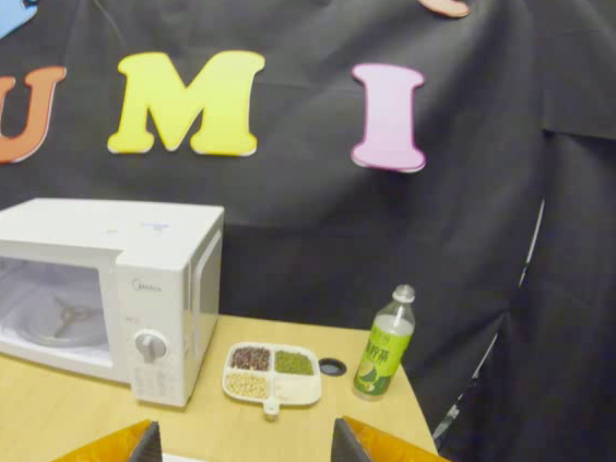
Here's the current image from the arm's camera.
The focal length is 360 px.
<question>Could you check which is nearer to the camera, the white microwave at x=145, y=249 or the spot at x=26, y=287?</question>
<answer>the white microwave at x=145, y=249</answer>
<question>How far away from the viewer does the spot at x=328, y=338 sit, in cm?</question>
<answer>roughly 68.7 centimetres</answer>
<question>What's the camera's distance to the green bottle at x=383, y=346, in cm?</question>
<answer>roughly 46.5 centimetres</answer>
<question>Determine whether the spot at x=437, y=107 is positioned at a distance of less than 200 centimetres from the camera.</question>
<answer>yes</answer>
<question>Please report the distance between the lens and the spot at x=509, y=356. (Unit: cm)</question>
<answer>roughly 74.8 centimetres</answer>
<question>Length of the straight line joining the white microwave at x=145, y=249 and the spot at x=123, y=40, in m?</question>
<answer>roughly 0.650 metres</answer>
